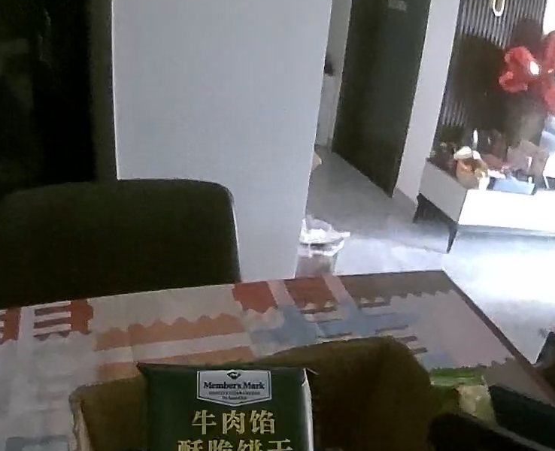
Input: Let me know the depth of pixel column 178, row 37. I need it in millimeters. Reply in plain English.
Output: The distance from the camera to pixel column 178, row 37 is 1160 mm.
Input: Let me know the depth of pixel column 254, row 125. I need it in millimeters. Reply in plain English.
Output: The distance from the camera to pixel column 254, row 125 is 1361 mm.
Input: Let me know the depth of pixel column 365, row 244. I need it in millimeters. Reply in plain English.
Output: The distance from the camera to pixel column 365, row 244 is 2339 mm.
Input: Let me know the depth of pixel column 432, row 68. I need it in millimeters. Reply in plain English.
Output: The distance from the camera to pixel column 432, row 68 is 2460 mm.
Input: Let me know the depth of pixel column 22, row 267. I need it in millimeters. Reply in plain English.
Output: The distance from the camera to pixel column 22, row 267 is 593 mm.
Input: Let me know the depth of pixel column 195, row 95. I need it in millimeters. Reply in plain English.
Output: The distance from the camera to pixel column 195, row 95 is 1256 mm.
